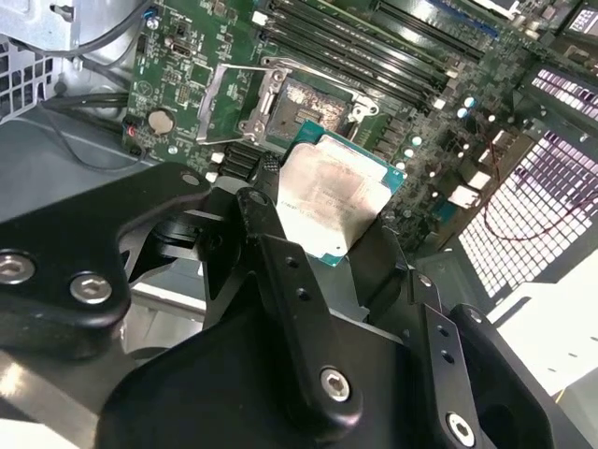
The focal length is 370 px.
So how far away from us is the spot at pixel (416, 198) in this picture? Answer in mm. Estimated at 354 mm.
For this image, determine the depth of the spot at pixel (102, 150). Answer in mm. 320 mm or so.
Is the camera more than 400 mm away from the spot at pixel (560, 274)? no
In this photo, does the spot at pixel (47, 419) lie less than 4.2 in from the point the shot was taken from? yes
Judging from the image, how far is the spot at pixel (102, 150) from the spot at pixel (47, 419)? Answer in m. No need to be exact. Just about 0.31 m.
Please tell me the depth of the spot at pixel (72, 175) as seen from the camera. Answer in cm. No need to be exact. 28 cm, roughly.
